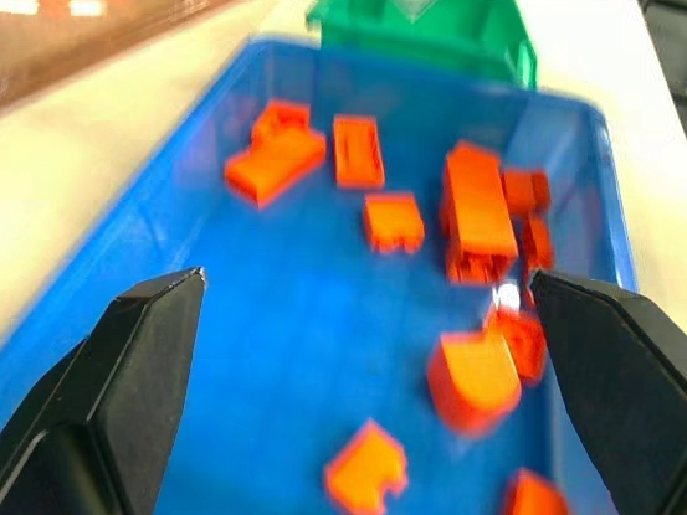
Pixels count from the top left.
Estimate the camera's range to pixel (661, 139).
40.5 cm
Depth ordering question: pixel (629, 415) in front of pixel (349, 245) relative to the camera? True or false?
True
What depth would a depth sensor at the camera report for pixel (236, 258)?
26.6 cm
